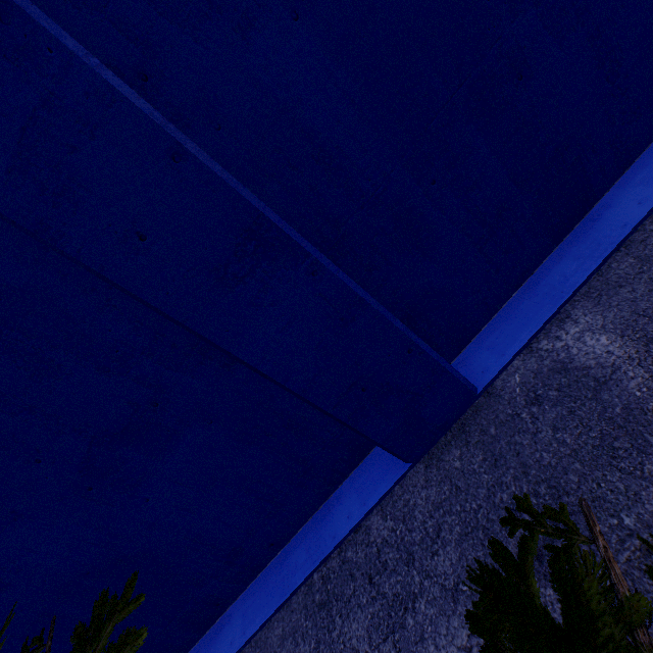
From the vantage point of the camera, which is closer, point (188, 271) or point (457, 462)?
point (188, 271)

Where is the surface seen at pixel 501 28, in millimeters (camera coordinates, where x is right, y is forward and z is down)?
(1331, 2484, -2271)

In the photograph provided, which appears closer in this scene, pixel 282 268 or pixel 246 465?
pixel 282 268

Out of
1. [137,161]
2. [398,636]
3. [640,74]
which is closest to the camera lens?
[137,161]

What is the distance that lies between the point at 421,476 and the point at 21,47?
3.89m

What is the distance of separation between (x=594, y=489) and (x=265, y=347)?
2329mm

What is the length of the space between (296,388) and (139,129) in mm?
1905

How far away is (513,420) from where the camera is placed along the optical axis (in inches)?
106

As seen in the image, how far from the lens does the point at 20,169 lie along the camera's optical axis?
1.71 meters

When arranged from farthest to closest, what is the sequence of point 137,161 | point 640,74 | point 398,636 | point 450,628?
1. point 640,74
2. point 398,636
3. point 450,628
4. point 137,161

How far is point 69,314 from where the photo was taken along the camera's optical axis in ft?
8.03

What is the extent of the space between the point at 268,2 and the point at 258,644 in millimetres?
5521

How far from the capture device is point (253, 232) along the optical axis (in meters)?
2.09

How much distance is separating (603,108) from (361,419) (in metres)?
3.49

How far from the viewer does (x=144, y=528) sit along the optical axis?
326 cm

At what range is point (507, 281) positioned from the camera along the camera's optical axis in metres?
3.29

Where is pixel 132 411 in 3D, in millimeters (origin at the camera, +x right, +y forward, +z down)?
(-1678, 2818, 735)

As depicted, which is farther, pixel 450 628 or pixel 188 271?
pixel 450 628

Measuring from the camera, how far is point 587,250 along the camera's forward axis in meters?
3.02

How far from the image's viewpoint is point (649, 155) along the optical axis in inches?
122

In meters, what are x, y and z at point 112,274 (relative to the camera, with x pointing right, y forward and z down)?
(-1.30, 1.98, -0.31)

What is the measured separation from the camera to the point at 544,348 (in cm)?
284

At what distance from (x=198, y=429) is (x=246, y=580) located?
2.21 m
